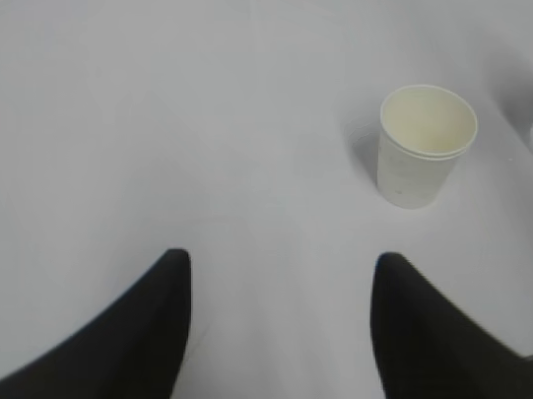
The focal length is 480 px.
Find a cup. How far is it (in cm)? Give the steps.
Pixel: (429, 123)
Edges: (424, 205), (430, 86)
Span in pixels = sqrt((430 - 424)**2 + (205 - 86)**2) = 119 px
True span ~ 9.5 cm
Distance from the camera = focal length * true span / span in pixels = 480 * 9.5 / 119 = 38.3 cm
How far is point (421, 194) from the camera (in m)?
0.369
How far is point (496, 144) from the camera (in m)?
0.431
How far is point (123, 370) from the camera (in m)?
0.072
